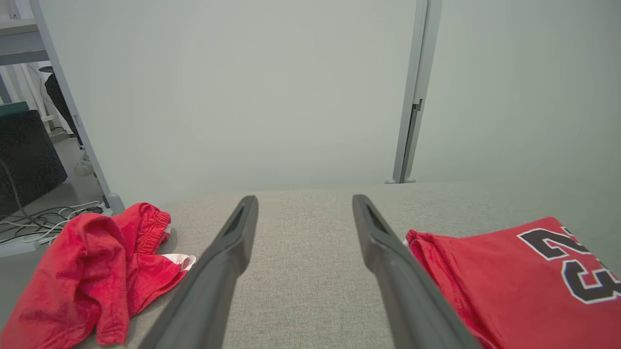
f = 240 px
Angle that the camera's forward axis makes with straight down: 66°
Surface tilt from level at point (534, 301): 21°
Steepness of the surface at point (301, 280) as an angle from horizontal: 0°
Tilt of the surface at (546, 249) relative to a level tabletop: 9°
